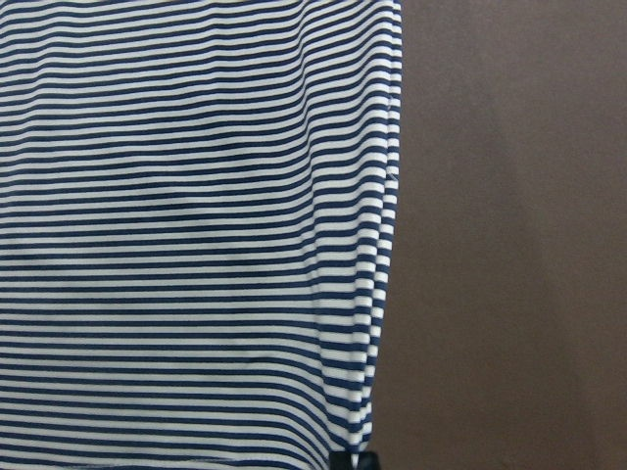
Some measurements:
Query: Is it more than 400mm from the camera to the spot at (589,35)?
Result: No
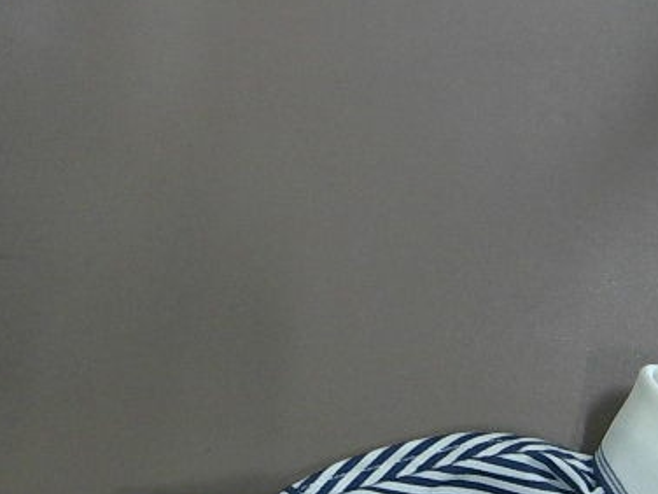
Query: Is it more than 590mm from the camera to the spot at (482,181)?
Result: No
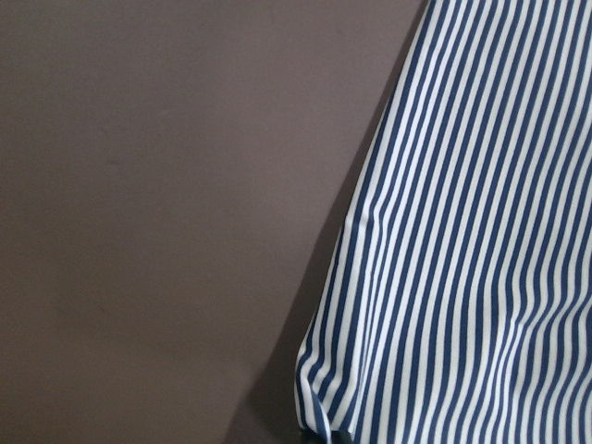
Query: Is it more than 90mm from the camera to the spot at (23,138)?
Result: Yes
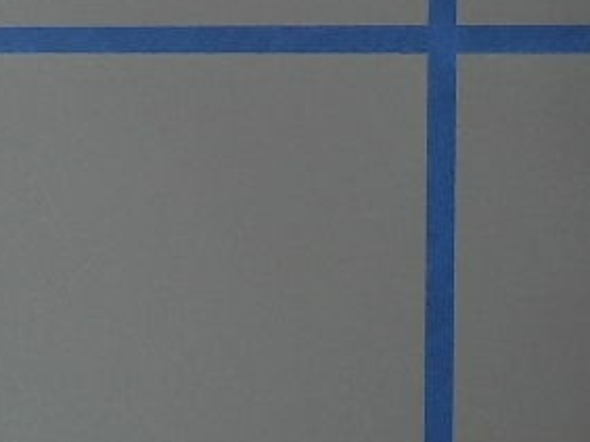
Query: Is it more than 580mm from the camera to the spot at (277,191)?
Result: No
